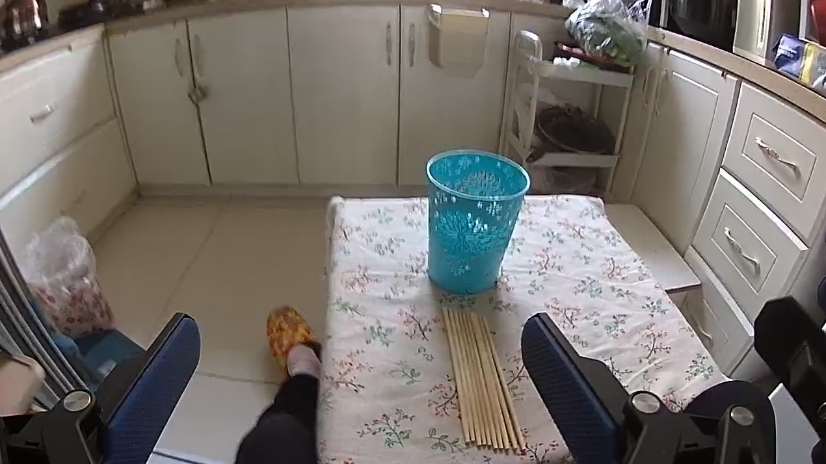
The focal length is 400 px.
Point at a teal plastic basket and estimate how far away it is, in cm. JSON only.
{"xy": [464, 244], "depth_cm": 47.6}
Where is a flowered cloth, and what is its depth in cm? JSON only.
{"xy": [391, 449], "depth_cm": 33.0}
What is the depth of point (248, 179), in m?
1.55
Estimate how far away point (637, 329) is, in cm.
43.0
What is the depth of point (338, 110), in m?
1.38
